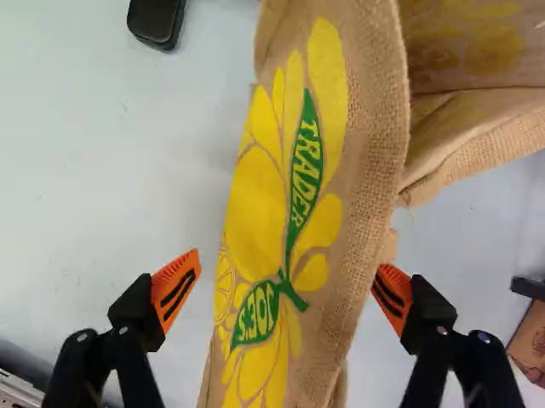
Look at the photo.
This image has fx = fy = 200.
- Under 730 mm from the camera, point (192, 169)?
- yes
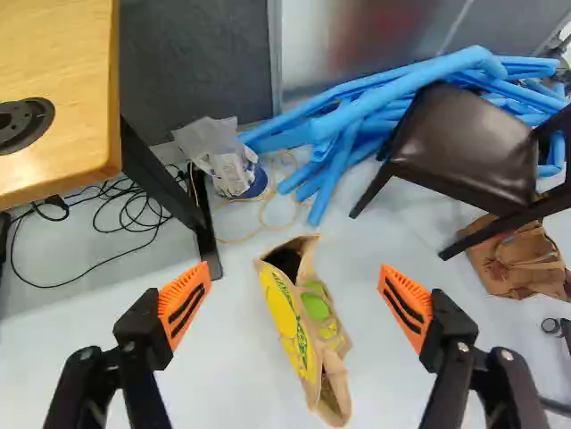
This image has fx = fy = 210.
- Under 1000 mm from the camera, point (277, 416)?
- yes
